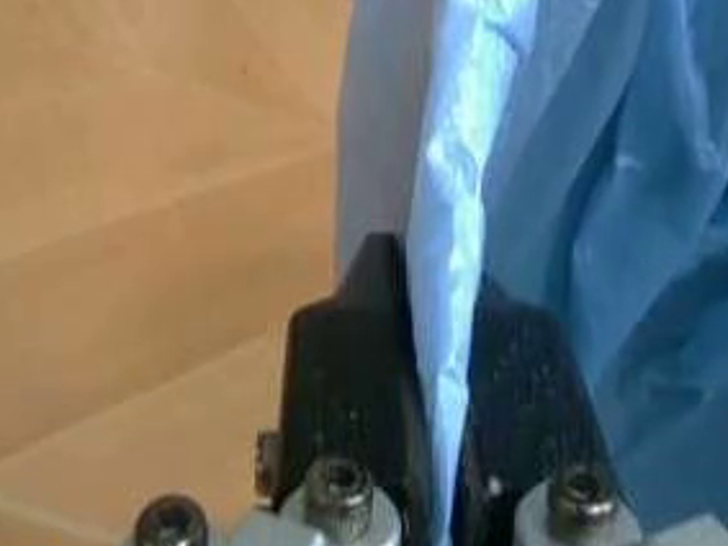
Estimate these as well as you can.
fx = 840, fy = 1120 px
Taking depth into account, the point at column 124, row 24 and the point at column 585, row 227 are 758 mm apart.
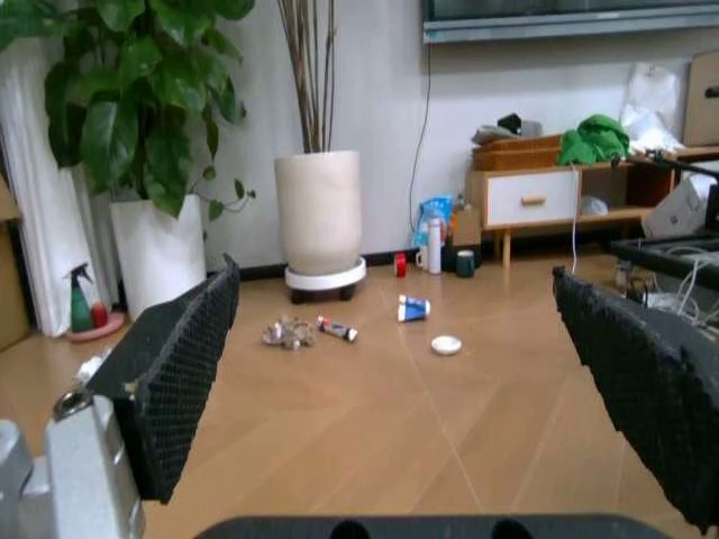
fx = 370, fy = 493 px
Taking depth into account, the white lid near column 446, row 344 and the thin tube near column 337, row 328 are 399 mm apart.
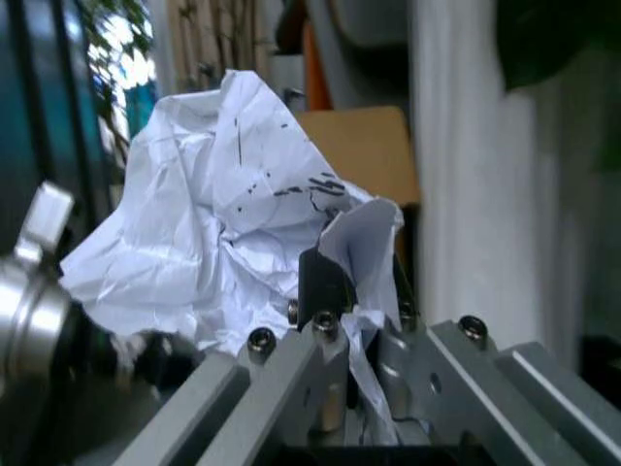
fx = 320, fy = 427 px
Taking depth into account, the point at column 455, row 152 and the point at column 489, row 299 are 219 mm apart.
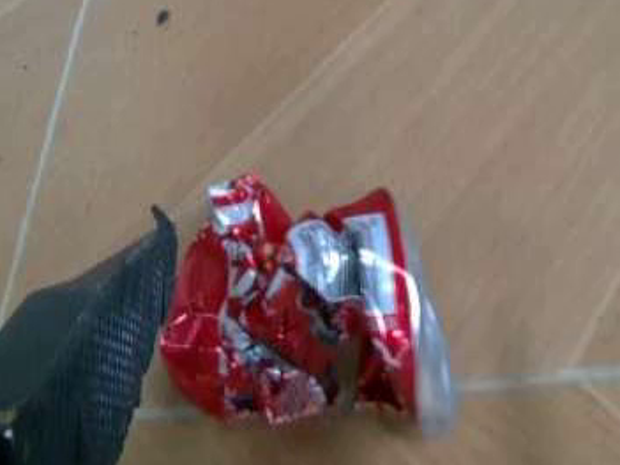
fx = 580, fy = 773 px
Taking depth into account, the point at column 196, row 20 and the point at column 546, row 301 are 189 mm apart.
